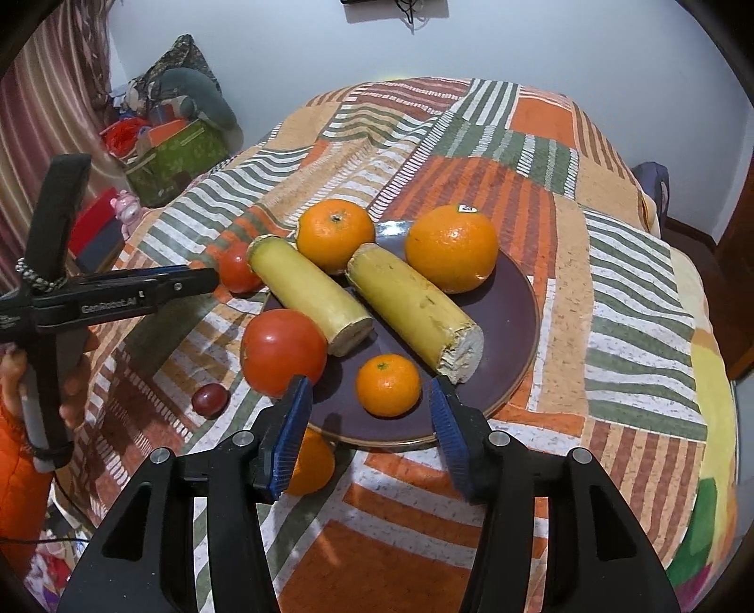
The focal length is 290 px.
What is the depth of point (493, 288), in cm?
19.5
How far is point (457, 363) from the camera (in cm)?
14.5
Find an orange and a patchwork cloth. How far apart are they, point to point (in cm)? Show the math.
Orange: at (451, 243), depth ≈ 17.2 cm
Patchwork cloth: at (347, 537), depth ≈ 11.4 cm
Gap across the image ≈ 16.7 cm
Depth gap = 17.2 - 11.4 = 5.8 cm
Straight-line distance = √(gap across the image² + depth gap²) = √(16.7² + 5.8²) = 17.7 cm
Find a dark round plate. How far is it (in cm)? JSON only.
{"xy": [504, 305], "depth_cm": 18.2}
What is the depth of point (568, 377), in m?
0.152
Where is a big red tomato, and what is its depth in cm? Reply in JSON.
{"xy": [281, 343], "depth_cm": 13.7}
